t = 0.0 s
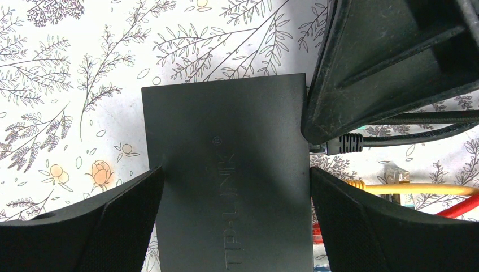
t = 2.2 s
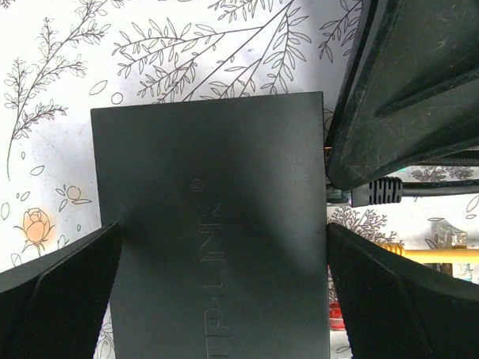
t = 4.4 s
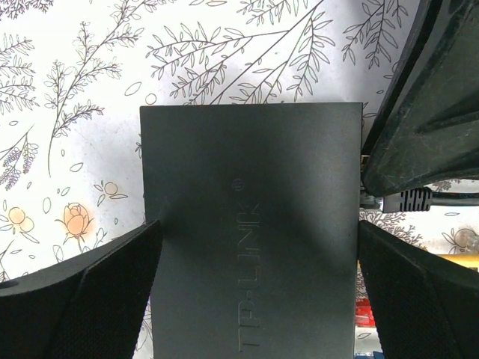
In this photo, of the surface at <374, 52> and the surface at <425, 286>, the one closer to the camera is the surface at <425, 286>.
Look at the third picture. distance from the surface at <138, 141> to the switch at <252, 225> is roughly 8.2 centimeters
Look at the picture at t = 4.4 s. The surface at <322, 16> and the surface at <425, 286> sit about 13.0 centimeters from each other.
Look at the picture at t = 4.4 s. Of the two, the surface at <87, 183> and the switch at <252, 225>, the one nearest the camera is the switch at <252, 225>.
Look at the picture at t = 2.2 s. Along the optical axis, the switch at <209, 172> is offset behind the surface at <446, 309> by 7.5 centimeters.
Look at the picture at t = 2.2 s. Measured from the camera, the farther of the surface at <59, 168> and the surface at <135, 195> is the surface at <59, 168>.
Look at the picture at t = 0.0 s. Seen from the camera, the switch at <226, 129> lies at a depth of 14.5 centimeters.
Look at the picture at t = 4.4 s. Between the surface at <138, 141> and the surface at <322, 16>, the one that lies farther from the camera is the surface at <138, 141>.
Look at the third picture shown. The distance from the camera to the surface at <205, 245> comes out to 14.8 centimeters.
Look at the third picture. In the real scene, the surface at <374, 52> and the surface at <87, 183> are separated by 16.8 centimeters, point to point.
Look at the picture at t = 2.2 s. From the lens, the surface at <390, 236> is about 16.6 centimeters away.
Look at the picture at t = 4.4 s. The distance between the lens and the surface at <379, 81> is 15.2 centimeters.
